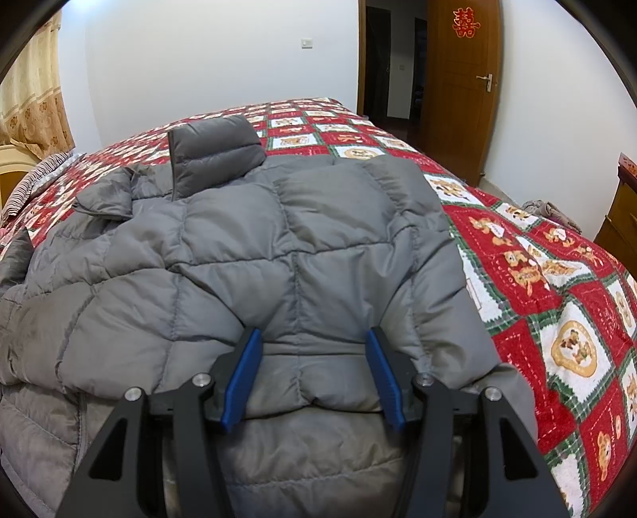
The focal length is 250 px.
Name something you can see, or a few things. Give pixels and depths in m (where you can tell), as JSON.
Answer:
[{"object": "wooden cabinet", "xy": [621, 211]}, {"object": "red patterned quilt", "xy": [557, 287]}, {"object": "striped pillow", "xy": [28, 181]}, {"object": "open wooden door", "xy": [462, 80]}, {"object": "large grey puffer jacket", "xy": [247, 239], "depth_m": 0.120}]

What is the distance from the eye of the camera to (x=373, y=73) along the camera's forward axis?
97.84 inches

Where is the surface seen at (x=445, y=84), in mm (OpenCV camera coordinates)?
(1176, -1642, 1430)

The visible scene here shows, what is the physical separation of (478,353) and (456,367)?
0.040 ft

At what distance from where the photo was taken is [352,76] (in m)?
1.51

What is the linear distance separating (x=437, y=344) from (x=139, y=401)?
11.4 centimetres

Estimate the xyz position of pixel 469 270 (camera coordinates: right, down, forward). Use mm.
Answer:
(118, -1, 155)

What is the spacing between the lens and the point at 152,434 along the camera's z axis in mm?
52

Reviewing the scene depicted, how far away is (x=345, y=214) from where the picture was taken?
130mm

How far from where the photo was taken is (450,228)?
0.19 meters

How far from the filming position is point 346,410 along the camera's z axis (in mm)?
91

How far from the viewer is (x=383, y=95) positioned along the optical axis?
9.019ft

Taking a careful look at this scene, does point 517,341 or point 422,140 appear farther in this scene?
point 422,140

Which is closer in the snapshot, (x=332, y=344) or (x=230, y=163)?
(x=332, y=344)

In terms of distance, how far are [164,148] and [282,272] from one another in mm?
570

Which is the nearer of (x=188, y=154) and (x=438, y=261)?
(x=438, y=261)

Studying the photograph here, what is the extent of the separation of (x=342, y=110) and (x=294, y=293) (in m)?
0.81

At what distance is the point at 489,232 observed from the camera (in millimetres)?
191
